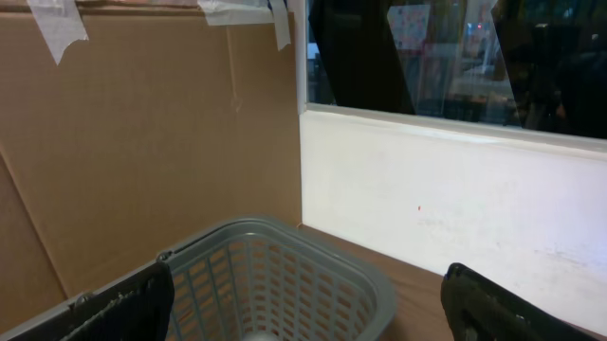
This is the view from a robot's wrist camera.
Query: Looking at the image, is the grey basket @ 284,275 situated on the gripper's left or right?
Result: left
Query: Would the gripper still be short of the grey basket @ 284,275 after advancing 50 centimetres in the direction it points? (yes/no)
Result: no
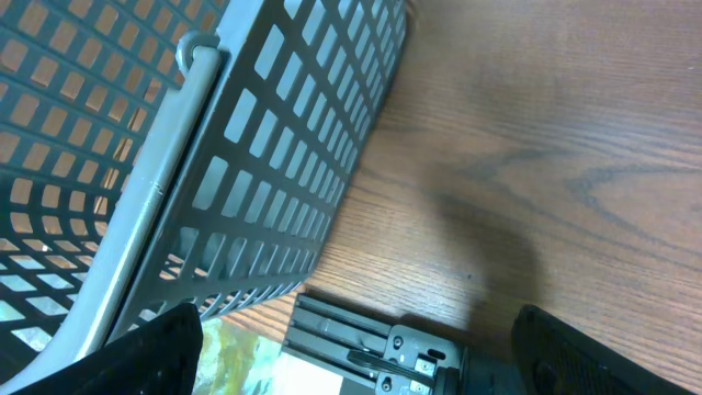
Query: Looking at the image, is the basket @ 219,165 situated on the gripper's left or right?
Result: left
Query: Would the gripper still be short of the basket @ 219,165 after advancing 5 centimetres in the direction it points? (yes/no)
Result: yes
